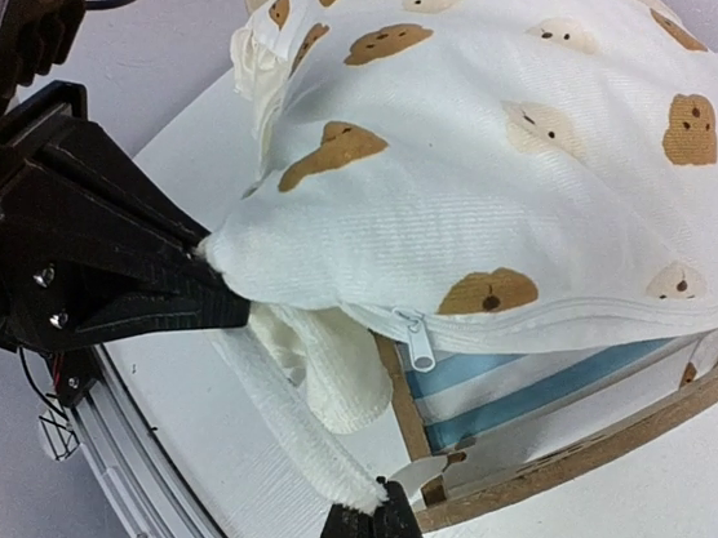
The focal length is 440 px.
From where the picture was taken, the ribbed strip at column 295, row 421 is about 0.09 meters away.
The surface at column 355, row 347 lies at roughly 0.17 meters from the camera.
The surface at column 133, row 26 appears at a camera distance of 0.48 meters.
Of the surface at column 25, row 359 and the surface at column 158, row 395, the more remote from the camera is the surface at column 25, row 359.
As the crow flies, the surface at column 355, row 347 to the surface at column 410, row 92 is 0.10 meters.
